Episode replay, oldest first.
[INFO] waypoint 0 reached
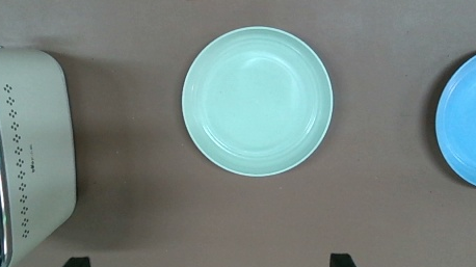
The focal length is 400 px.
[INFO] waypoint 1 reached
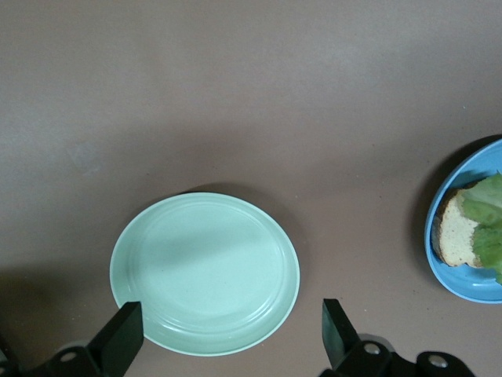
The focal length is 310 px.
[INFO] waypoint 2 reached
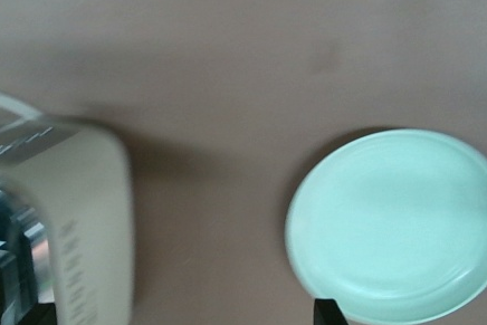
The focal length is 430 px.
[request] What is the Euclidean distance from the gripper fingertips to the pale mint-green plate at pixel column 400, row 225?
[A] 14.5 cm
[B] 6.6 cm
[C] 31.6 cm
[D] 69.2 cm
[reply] C
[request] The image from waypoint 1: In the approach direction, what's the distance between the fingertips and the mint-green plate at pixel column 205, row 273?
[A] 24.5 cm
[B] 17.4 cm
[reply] B
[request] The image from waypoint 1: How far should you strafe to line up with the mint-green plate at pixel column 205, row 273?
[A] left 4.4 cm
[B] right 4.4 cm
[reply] A
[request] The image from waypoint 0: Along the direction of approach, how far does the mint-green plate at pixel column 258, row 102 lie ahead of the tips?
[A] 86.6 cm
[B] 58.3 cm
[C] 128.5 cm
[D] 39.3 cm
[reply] D
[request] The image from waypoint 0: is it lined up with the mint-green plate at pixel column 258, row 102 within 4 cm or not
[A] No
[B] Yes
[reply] A
